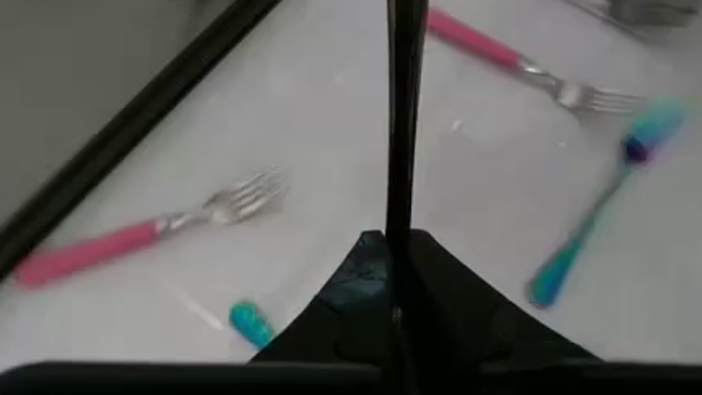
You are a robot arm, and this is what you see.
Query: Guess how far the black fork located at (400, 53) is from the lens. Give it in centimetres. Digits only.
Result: 9.3
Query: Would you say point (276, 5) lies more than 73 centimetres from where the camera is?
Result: no
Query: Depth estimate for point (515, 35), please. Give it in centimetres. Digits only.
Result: 44.7
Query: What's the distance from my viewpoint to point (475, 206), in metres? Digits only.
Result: 0.392
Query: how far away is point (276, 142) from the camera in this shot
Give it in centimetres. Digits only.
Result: 39.9
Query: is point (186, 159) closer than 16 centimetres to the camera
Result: no
